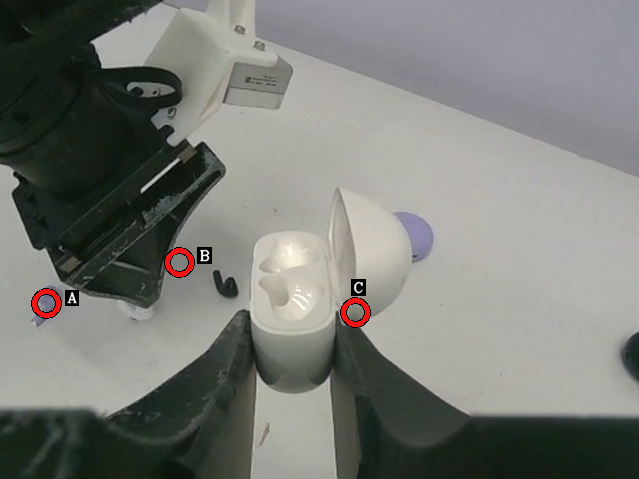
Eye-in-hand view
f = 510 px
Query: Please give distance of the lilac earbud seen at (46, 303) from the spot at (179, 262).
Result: Around 10.3 cm.
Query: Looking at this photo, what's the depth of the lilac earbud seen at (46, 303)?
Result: Around 36.9 cm.
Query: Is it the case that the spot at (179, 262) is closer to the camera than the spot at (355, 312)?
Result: No.
